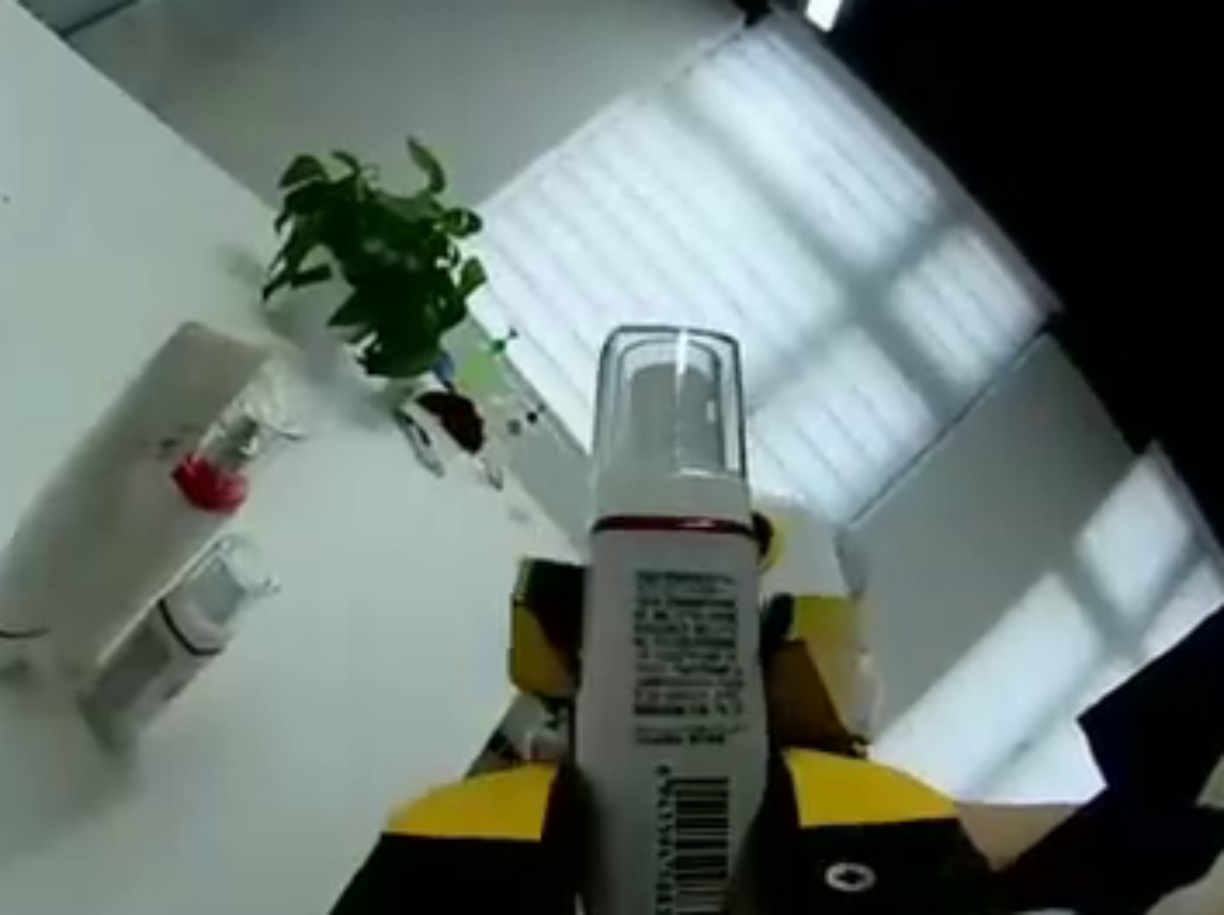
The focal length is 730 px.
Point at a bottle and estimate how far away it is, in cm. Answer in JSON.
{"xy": [674, 722], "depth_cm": 10.3}
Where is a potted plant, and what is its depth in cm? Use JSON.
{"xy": [365, 237], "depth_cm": 94.6}
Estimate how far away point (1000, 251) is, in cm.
262.4
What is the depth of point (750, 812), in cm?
9.7
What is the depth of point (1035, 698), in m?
2.448
